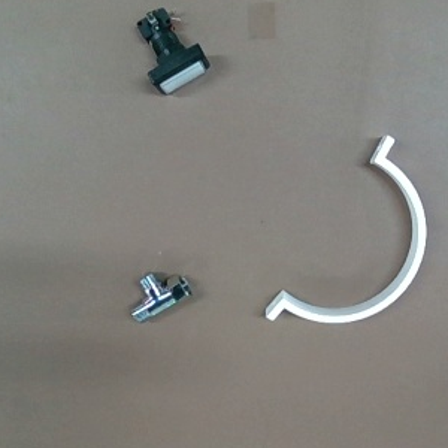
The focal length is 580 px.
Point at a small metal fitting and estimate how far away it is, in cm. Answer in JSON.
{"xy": [160, 294], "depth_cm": 53.3}
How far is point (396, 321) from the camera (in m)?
0.55
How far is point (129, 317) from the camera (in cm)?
55.7
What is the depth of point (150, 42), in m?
0.50
